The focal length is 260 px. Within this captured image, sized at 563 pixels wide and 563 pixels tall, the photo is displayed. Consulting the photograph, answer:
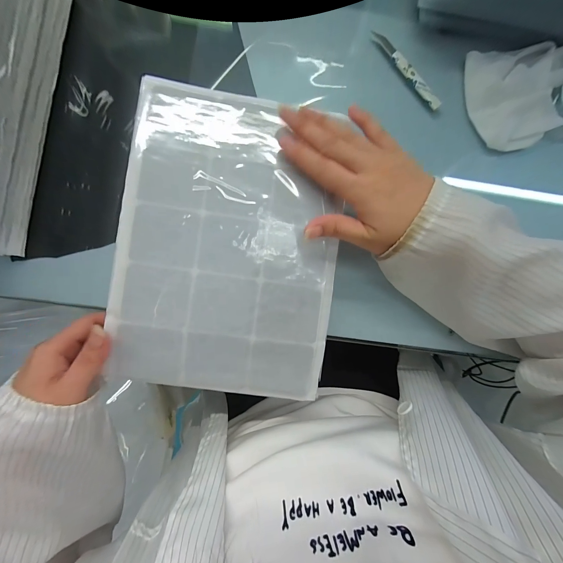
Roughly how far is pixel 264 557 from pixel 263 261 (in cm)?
21.0

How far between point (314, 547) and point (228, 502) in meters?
0.068

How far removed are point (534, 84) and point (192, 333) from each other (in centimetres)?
44.9

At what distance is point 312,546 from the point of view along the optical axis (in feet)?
0.586

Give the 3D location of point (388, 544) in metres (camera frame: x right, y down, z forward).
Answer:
(0.070, 0.172, 0.170)

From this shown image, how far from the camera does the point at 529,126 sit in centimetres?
29.2

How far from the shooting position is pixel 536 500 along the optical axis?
0.563 feet

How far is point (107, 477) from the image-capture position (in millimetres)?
248

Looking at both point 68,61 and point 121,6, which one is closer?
point 68,61

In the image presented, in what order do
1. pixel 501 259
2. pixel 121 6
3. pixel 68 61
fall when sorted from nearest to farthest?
pixel 501 259, pixel 68 61, pixel 121 6

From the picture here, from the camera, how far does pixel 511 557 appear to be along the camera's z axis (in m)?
0.137

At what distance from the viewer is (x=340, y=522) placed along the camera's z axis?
194 millimetres

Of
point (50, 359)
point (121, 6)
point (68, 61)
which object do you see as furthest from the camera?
point (121, 6)

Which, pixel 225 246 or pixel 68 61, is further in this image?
pixel 68 61

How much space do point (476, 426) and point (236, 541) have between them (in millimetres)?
234

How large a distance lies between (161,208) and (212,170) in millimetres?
57

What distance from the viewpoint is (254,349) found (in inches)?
9.39

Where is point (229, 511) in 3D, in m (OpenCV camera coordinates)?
(-0.038, 0.171, 0.193)

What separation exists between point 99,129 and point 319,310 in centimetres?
36.2

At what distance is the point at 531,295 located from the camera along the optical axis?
20.1cm

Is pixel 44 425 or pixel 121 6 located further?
pixel 121 6

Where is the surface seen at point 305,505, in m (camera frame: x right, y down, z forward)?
(0.019, 0.173, 0.201)

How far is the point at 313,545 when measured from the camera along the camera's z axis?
17.9 centimetres
